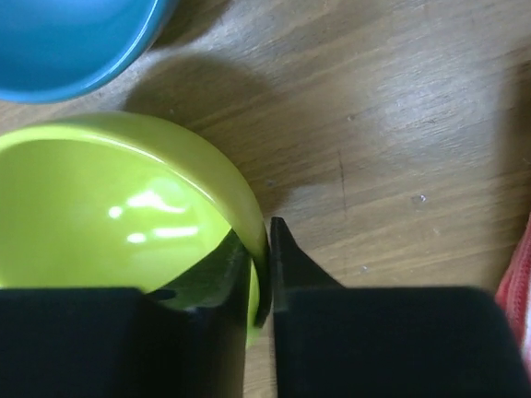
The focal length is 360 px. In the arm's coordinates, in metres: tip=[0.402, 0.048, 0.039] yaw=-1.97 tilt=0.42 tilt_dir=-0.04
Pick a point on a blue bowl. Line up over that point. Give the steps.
Blue bowl: pixel (65, 20)
Where the gripper would land: (271, 197)
Gap right in the picture ≈ -0.074 m
Gap up in the picture ≈ 0.078 m
Picture right, in the arm's axes = (cos(yaw), sin(yaw)) = (cos(-1.97), sin(-1.97)) = (-0.389, -0.921)
Picture up, in the arm's axes = (-sin(yaw), cos(yaw)) = (0.921, -0.389)
Move = gap right * picture right + gap up * picture up = -0.074 * (-0.389, -0.921) + 0.078 * (0.921, -0.389) = (0.101, 0.038) m
Target = tip + move = (0.402, 0.048) + (0.101, 0.038) = (0.503, 0.086) m
Distance to move = sqrt(0.101^2 + 0.038^2) = 0.108 m
Lined up to begin with (within 0.02 m)? 0.108 >= 0.02, so no
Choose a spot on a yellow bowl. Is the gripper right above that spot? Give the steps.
Yellow bowl: pixel (109, 199)
Where the gripper would land: (271, 197)
Gap right in the picture ≈ -0.073 m
Gap up in the picture ≈ 0.002 m
Picture right, in the arm's axes = (cos(yaw), sin(yaw)) = (cos(-1.97), sin(-1.97)) = (-0.389, -0.921)
Picture up, in the arm's axes = (-sin(yaw), cos(yaw)) = (0.921, -0.389)
Move = gap right * picture right + gap up * picture up = -0.073 * (-0.389, -0.921) + 0.002 * (0.921, -0.389) = (0.030, 0.066) m
Target = tip + move = (0.402, 0.048) + (0.030, 0.066) = (0.432, 0.114) m
Distance to move = sqrt(0.030^2 + 0.066^2) = 0.072 m
Lined up (within 0.02 m)? 0.072 >= 0.02, so no
